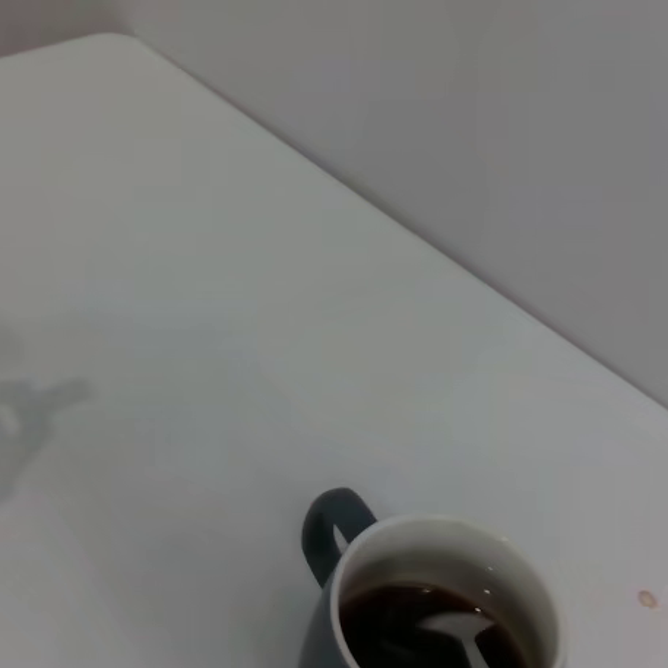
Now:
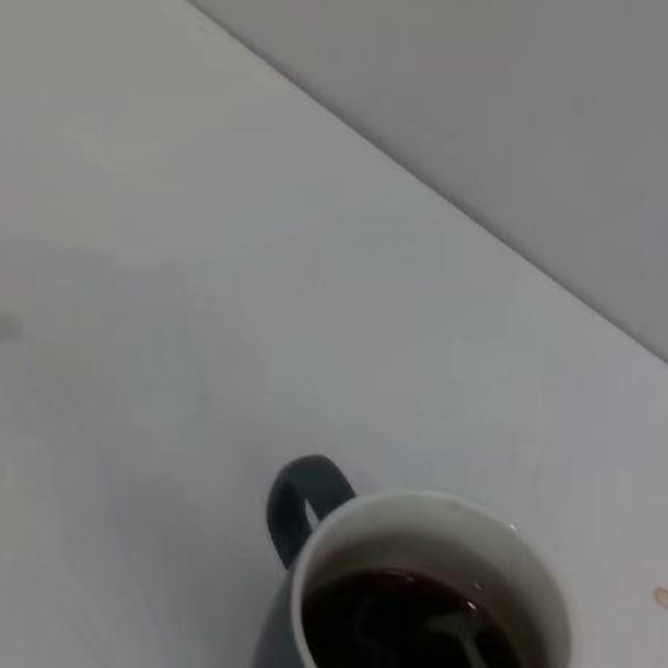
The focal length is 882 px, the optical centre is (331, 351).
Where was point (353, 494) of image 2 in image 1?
[374, 520]
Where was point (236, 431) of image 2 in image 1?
[274, 471]
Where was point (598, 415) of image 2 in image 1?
[588, 444]
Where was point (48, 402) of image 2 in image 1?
[115, 452]
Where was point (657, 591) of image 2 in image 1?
[641, 593]
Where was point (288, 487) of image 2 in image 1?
[320, 516]
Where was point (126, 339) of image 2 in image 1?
[177, 395]
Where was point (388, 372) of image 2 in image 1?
[403, 413]
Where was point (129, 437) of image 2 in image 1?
[184, 479]
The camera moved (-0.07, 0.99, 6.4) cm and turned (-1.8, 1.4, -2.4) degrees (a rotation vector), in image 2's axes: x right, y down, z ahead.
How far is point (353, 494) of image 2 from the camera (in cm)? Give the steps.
In image 1: (374, 520)
Lens distortion: small
Corrected for the turn = (374, 520) rotated by (1.8, -1.4, 2.4) degrees = (346, 493)
Shift in x = 346 - 353 = -7 px, too small to triangulate
Depth: about 27.3 cm
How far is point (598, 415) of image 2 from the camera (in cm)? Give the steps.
In image 1: (588, 444)
Lens distortion: small
Corrected for the turn = (588, 444) rotated by (1.8, -1.4, 2.4) degrees = (561, 426)
Shift in x = 561 - 598 = -37 px
Pixels from centre = 561 - 331 = 230 px
Depth = (focal length * move right - pixels from centre * move ahead) / shift = (882 * (-0.07) - 230 * 6.4) / (-37) = (-61.74 - 1472) / (-37) = -1533.74 / (-37) = 41.5 cm
